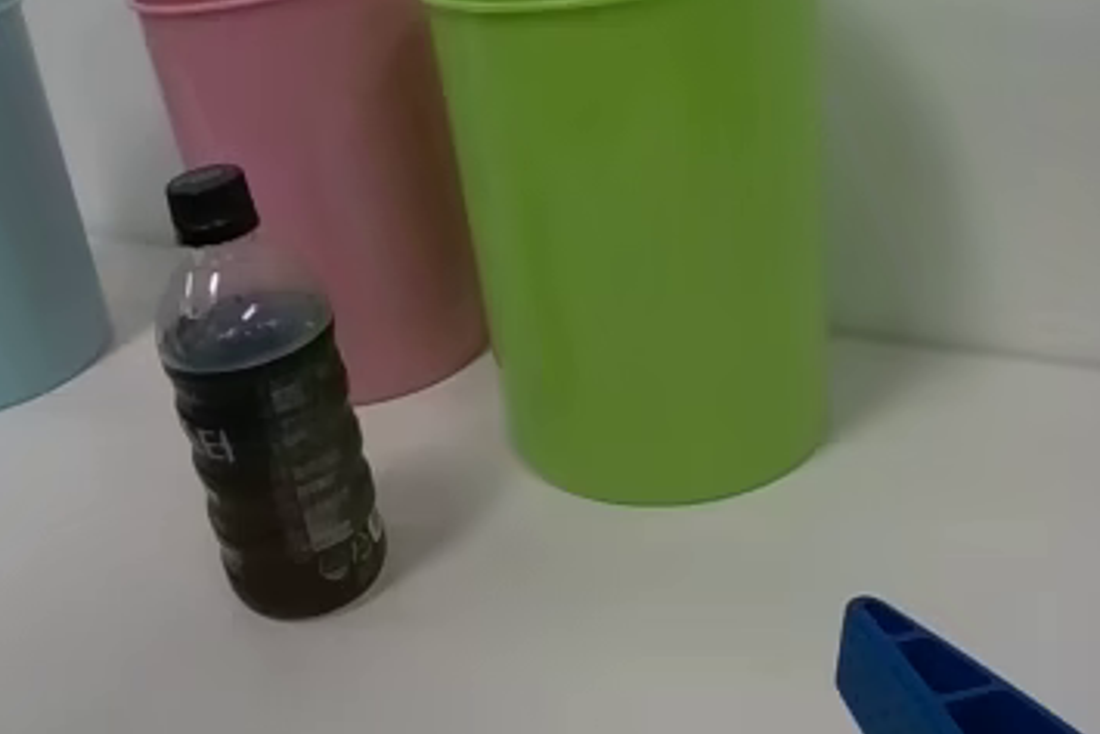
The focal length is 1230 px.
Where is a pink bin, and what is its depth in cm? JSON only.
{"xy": [330, 85], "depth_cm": 57.9}
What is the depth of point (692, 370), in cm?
49.0
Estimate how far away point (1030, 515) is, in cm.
47.0
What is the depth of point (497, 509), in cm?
54.2
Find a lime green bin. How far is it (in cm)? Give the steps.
Pixel: (639, 159)
Opposite edges: (479, 247), (815, 177)
Size in pixels = √((815 − 479)² + (247 − 177)²) = 343 px
Real size ≈ 13.8 cm
Distance = focal length × real size ÷ size in pixels = 1230 × 13.8 ÷ 343 = 49.5 cm
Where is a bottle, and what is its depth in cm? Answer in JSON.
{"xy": [255, 367], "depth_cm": 44.6}
